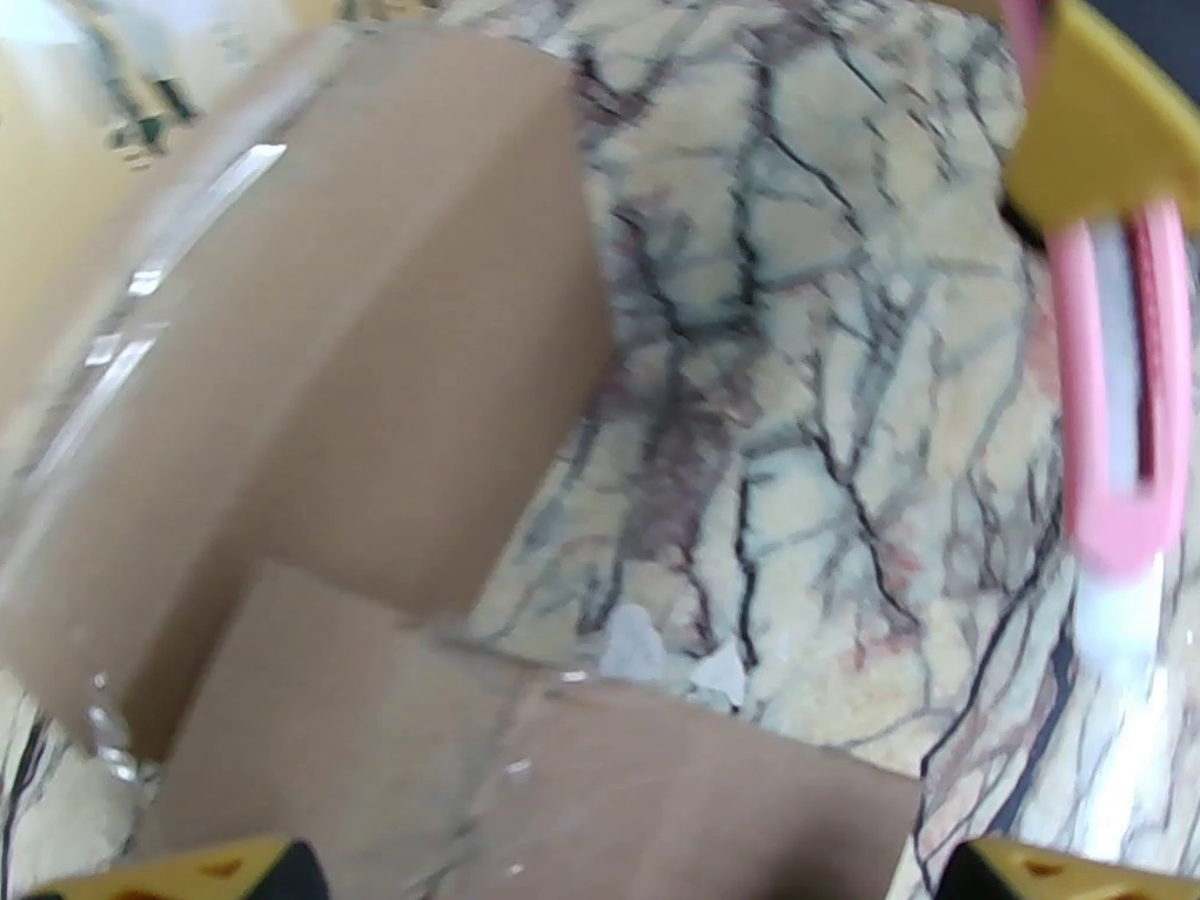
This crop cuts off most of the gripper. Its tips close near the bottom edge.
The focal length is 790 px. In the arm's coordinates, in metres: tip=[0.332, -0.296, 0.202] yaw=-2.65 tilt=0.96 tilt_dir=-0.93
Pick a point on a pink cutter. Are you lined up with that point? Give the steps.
Pink cutter: pixel (1124, 394)
Spot straight below the gripper: (623, 864)
Offset right in the image ≈ 0.094 m
Offset up in the image ≈ 0.068 m
Image right, in the arm's axes = (cos(yaw), sin(yaw)) = (cos(-2.65), sin(-2.65)) = (-0.882, -0.472)
Image up, in the arm's axes = (-sin(yaw), cos(yaw)) = (0.472, -0.882)
Move = offset right · image right + offset up · image up = 0.094 · (-0.882, -0.472) + 0.068 · (0.472, -0.882) = (-0.051, -0.104) m
Target = tip + move = (0.332, -0.296) + (-0.051, -0.104) = (0.281, -0.400) m
Length of the move = √((-0.051)² + (-0.104)²) = 0.116 m
Lined up (within 0.02 m)? 0.116 ≥ 0.02, so no
